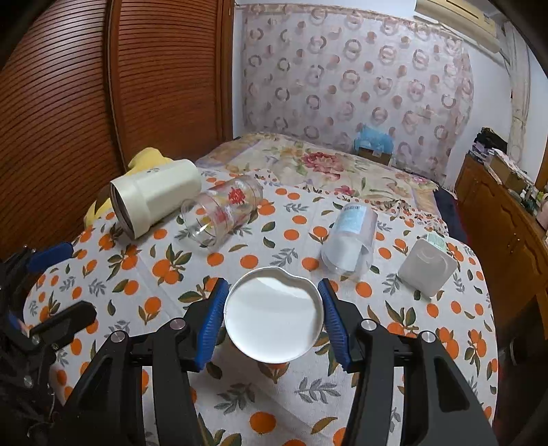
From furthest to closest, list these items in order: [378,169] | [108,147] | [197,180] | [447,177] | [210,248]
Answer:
1. [447,177]
2. [378,169]
3. [108,147]
4. [197,180]
5. [210,248]

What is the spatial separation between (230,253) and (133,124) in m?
0.83

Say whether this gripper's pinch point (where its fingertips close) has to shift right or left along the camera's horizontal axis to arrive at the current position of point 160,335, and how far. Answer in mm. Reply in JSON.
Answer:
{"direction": "left", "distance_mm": 45}

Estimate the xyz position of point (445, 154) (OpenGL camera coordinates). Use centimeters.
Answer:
(164.6, 72.9, -140.3)

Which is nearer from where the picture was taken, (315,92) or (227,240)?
(227,240)

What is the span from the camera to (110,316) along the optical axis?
0.568 feet

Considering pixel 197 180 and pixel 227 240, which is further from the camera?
pixel 197 180

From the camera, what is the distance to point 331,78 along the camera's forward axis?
153.0 cm

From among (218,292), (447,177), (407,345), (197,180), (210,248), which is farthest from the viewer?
(447,177)

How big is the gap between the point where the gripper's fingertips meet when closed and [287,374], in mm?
91

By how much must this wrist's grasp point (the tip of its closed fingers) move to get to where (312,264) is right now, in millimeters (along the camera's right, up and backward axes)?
(46, -3, -119)

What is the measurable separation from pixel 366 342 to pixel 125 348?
93 millimetres

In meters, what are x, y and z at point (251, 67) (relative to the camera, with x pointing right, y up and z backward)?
(-0.217, 1.699, -1.696)

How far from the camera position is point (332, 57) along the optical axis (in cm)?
138.9

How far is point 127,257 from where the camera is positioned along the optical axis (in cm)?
24.0

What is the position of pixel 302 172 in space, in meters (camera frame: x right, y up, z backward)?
(0.152, 0.300, -1.046)

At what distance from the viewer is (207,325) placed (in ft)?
0.26

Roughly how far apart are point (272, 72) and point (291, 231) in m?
2.11

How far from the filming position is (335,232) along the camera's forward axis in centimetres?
22.5

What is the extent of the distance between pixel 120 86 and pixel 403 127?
83.63 inches

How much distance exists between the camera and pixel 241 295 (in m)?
0.10

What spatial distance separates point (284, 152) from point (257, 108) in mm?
1169

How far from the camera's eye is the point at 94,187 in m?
0.62

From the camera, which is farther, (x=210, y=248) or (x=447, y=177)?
(x=447, y=177)

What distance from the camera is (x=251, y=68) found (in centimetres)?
170.4

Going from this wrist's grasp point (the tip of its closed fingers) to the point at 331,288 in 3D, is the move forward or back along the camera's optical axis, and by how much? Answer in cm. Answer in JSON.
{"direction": "back", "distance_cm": 2.2}

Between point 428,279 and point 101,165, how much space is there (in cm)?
104.1
